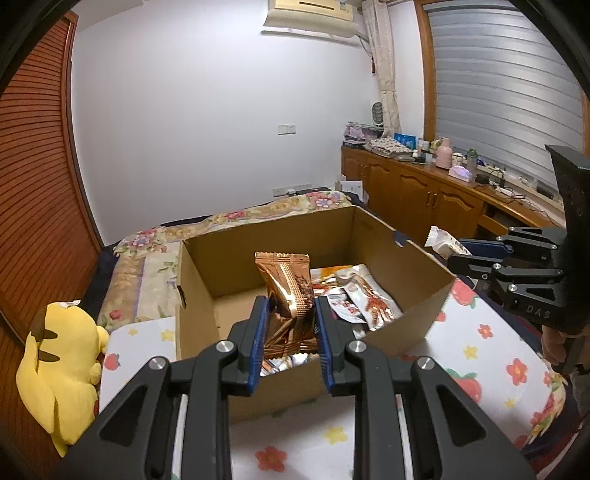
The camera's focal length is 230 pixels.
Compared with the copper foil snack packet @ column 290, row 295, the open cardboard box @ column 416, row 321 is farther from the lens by 93 millimetres.
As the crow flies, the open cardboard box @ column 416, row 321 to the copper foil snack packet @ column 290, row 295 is 175 millimetres.
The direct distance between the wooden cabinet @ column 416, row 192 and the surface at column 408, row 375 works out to 1660 millimetres.
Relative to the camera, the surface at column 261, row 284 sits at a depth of 397 millimetres.
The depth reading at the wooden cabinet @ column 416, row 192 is 1424 millimetres.
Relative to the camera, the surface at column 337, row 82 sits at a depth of 1765 millimetres.
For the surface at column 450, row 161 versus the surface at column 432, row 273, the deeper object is the surface at column 450, row 161.
